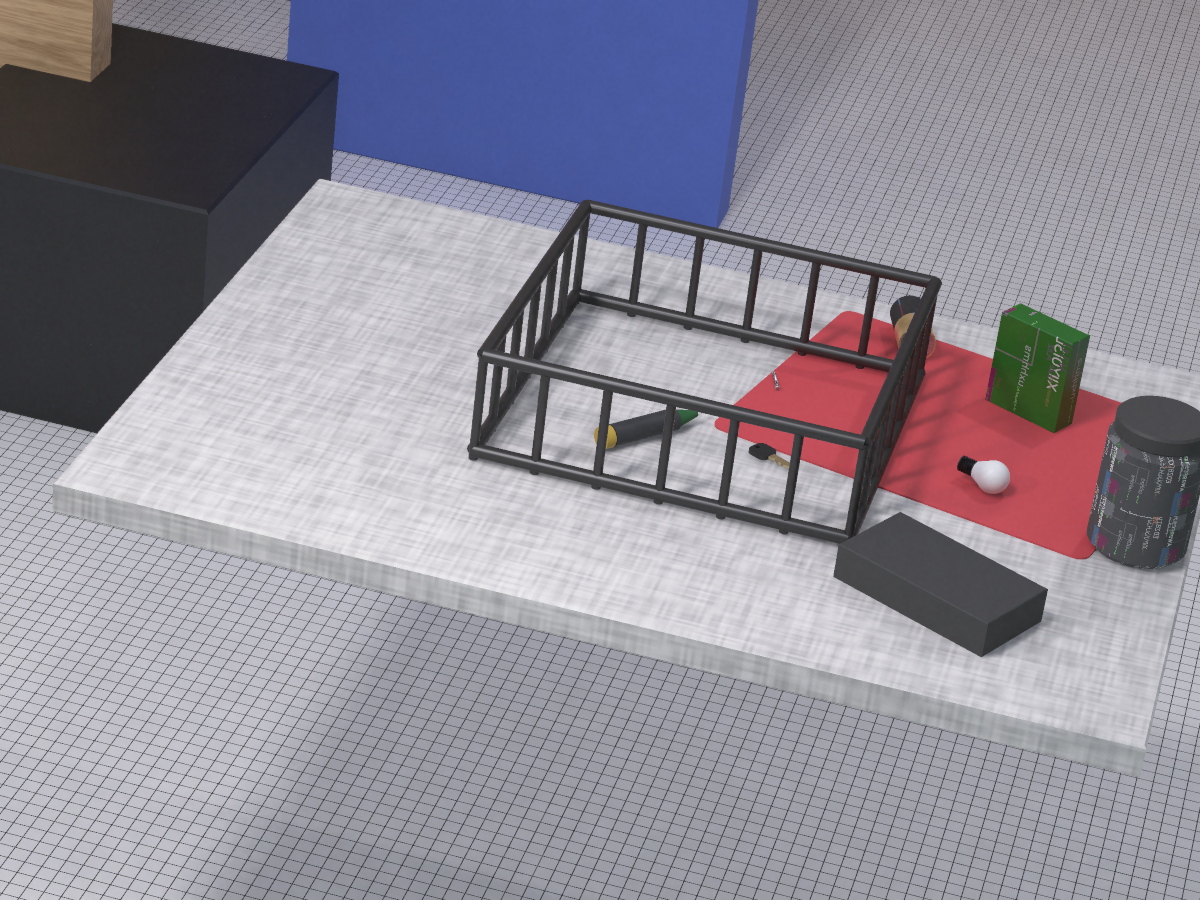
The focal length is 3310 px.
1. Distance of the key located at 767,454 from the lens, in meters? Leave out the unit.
2.68
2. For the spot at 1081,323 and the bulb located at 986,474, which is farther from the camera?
spot at 1081,323
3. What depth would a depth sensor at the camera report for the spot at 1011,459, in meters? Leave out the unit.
2.73
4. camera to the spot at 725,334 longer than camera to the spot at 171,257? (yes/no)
no
